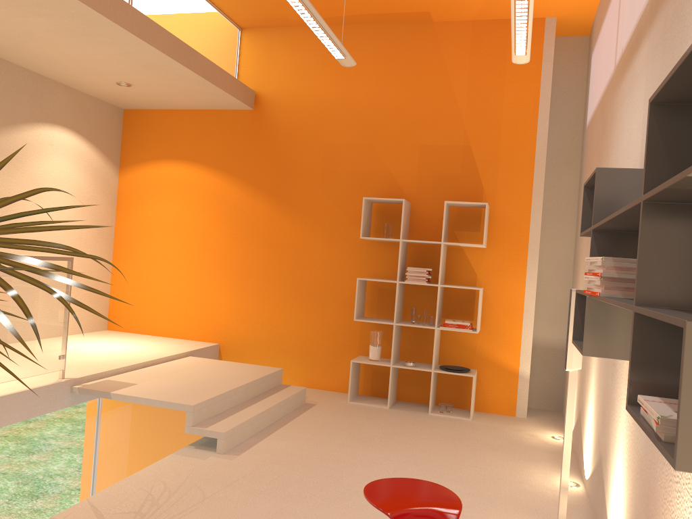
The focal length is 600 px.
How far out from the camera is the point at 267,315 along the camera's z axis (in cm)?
648

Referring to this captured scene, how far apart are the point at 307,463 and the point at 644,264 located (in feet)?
9.92

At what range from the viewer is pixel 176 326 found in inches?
267

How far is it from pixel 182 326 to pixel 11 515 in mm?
2923

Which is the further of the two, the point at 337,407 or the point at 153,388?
the point at 337,407

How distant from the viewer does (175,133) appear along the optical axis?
6838 mm

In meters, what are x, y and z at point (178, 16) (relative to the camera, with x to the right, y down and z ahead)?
(-1.53, -2.22, 5.49)

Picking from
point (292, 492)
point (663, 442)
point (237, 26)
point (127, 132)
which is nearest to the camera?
point (663, 442)

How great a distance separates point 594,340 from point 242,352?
15.3 feet

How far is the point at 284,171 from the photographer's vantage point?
21.2 feet

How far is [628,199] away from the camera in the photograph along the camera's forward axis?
8.09ft

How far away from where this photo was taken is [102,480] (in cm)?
491

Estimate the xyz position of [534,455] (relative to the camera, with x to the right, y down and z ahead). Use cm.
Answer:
(144, 150, 457)

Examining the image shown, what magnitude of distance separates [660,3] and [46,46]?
14.9ft

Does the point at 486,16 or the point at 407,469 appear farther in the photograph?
the point at 486,16

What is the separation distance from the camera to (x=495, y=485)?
3869 millimetres

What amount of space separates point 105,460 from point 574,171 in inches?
203

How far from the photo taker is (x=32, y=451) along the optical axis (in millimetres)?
4164

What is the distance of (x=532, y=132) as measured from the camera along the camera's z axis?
5.77 meters

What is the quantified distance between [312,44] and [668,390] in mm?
5694

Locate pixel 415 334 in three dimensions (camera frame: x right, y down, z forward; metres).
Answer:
(0.70, 0.76, 6.04)

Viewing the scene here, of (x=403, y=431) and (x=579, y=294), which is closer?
(x=579, y=294)

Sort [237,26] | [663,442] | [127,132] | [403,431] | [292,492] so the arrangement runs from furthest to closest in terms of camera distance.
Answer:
1. [127,132]
2. [237,26]
3. [403,431]
4. [292,492]
5. [663,442]
